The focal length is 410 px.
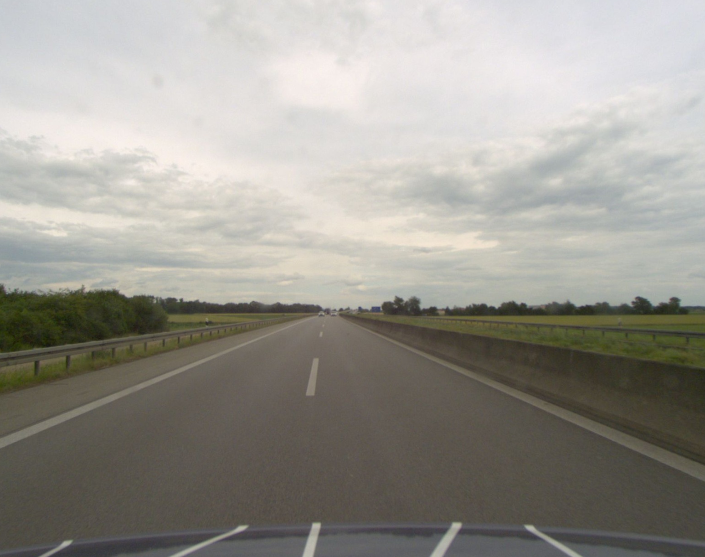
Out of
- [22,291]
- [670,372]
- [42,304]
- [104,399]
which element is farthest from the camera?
[22,291]

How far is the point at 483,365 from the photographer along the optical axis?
10048mm

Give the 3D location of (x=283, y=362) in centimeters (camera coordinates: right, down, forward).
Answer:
(-231, 275, 1323)

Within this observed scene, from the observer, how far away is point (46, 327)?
122 feet

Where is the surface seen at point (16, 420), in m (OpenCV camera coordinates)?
(-5.54, 2.31, 6.18)

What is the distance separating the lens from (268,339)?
23602 millimetres

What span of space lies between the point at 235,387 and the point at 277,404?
215 centimetres

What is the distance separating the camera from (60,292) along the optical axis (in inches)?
1665

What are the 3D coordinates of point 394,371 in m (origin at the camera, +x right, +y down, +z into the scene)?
(1.07, 2.49, 11.05)

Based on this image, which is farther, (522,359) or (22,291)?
(22,291)

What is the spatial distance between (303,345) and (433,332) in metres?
7.25

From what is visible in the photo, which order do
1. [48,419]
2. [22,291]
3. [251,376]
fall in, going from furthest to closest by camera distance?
1. [22,291]
2. [251,376]
3. [48,419]

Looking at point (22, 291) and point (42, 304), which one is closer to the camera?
point (42, 304)

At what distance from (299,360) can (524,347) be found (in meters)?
7.03

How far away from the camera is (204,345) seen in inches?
806

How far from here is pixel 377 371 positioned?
11.0 meters

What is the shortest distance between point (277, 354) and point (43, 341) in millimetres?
33677

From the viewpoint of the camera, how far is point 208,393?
8.34 meters

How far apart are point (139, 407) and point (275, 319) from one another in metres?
49.0

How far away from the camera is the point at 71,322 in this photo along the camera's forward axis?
133 feet

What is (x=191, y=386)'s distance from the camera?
29.9ft

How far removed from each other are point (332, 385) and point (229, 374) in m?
3.35

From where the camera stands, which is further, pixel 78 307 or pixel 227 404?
pixel 78 307
